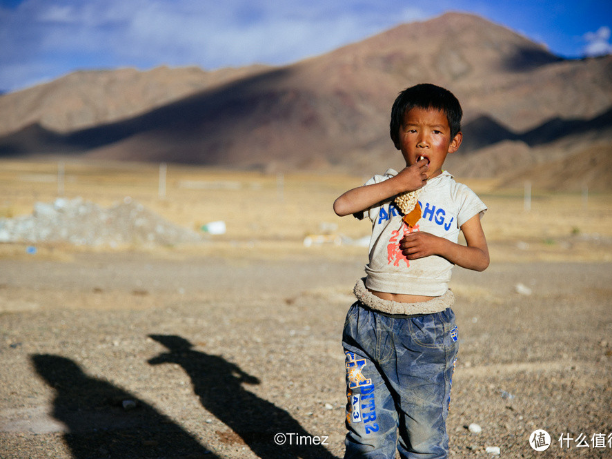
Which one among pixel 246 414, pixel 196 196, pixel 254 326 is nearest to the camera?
pixel 246 414

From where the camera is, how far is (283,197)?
45.5 metres

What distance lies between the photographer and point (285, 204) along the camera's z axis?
3624 cm

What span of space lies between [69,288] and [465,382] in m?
5.88

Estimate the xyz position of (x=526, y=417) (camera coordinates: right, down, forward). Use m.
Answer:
(1.51, 1.29, 4.15)

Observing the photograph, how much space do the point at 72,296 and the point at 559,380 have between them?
233 inches

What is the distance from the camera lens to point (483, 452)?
3.62 meters

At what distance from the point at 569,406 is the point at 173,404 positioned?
9.35 ft

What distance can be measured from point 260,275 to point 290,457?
283 inches

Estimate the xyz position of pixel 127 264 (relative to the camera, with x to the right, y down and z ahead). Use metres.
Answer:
(-3.41, 0.66, 11.51)

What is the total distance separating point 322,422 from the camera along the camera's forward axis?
13.0ft

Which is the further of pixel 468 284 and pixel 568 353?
pixel 468 284

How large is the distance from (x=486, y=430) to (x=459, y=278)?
6794 millimetres

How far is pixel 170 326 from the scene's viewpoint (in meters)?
6.43

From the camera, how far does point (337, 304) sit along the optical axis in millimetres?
8019

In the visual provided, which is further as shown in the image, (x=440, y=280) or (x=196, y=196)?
(x=196, y=196)

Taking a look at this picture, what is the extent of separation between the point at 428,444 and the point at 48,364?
3611 millimetres

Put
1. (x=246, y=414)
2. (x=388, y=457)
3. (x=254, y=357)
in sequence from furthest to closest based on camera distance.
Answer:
(x=254, y=357), (x=246, y=414), (x=388, y=457)

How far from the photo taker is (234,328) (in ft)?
21.1

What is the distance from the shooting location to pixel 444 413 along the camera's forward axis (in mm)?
2477

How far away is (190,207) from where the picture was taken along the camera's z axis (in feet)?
99.3

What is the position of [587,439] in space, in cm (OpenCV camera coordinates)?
(180, 134, 387)
